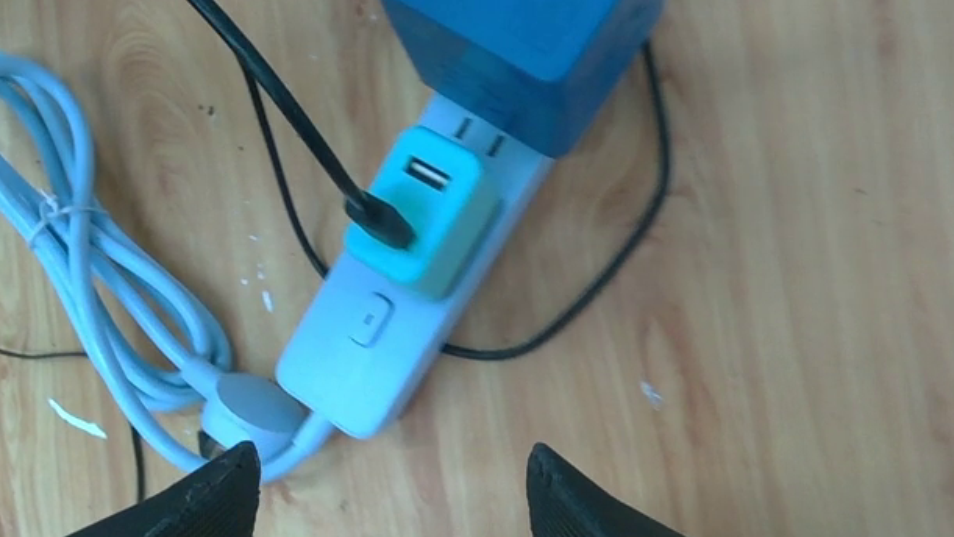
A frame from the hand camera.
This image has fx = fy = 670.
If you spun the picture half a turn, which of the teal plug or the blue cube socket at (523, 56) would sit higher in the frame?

the teal plug

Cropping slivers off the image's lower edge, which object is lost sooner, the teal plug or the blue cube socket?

the teal plug

